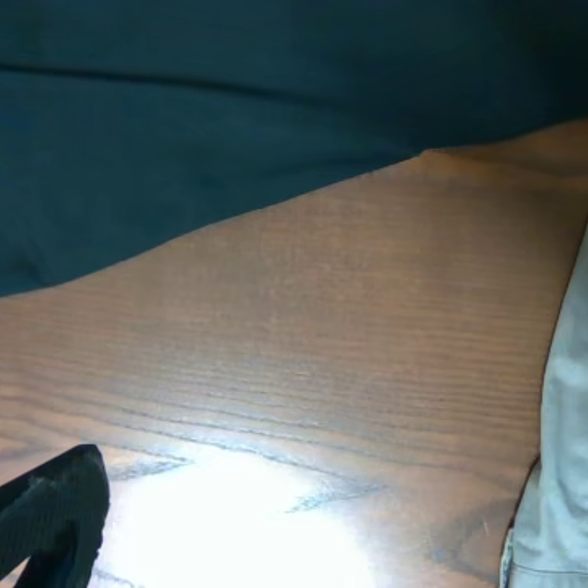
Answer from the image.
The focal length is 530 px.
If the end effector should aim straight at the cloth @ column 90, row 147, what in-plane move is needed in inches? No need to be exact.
7 inches left and 1 inch up, roughly.
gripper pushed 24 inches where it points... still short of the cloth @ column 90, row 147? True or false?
false
